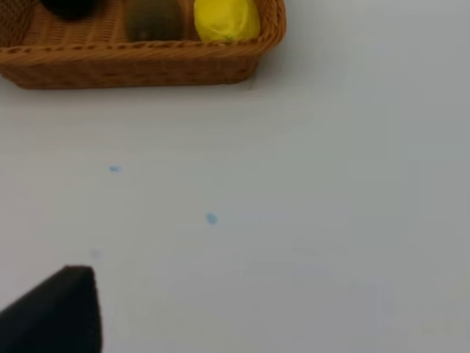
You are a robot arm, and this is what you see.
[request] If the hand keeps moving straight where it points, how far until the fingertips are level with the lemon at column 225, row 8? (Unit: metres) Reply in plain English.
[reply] The along-axis distance from the fingertips to the lemon at column 225, row 8 works out to 0.423 m.
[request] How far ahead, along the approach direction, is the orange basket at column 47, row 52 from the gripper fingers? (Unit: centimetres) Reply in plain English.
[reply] The forward offset of the orange basket at column 47, row 52 from the gripper's fingertips along the approach axis is 37.1 cm.
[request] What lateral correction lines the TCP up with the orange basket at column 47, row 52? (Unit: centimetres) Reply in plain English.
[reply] In the left-right direction, the orange basket at column 47, row 52 is displaced from the claw by 21.2 cm left.
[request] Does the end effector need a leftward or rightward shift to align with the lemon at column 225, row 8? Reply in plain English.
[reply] From the hand's current position, the lemon at column 225, row 8 is to the left.
